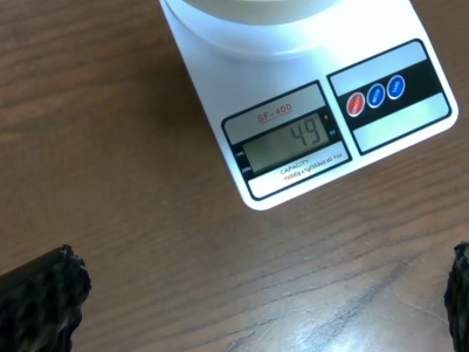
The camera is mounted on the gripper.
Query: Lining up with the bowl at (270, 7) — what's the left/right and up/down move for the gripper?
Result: 0.1 centimeters to the right, then 5.1 centimeters up
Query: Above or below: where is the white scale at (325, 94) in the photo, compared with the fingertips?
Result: above
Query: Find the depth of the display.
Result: about 24.1 centimeters
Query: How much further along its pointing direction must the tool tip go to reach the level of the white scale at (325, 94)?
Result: about 16.1 centimeters
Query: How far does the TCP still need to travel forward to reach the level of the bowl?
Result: about 10.9 centimeters
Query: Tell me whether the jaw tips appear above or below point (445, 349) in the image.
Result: above
